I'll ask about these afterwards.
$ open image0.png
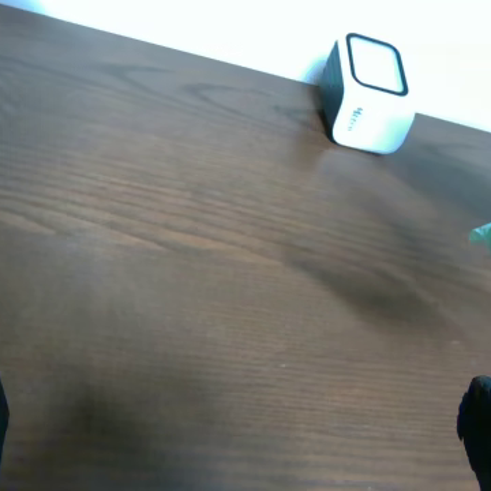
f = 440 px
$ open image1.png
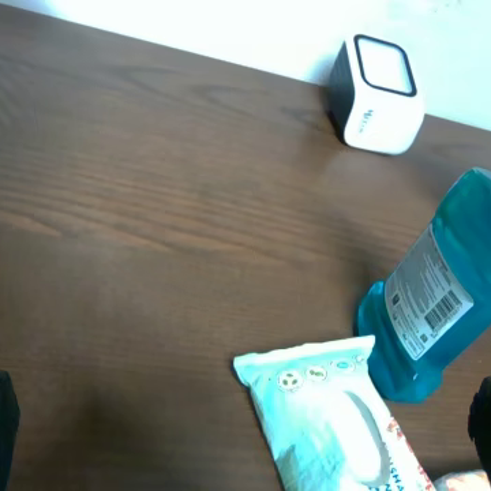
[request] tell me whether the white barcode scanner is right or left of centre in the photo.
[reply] right
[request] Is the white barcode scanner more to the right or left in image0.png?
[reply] right
